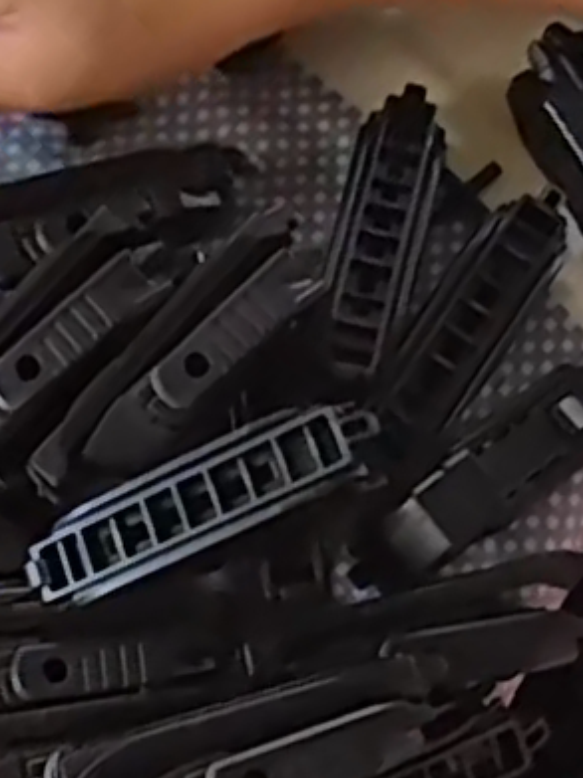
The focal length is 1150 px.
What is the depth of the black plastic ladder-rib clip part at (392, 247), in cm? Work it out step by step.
Edges: (417, 85), (346, 369)
Physical size ~ 6.9 cm
Apparent size = sqrt((417 - 346)**2 + (369 - 85)**2) = 293 px
Distance = focal length * physical size / apparent size = 1150 * 6.9 / 293 = 27.1 cm
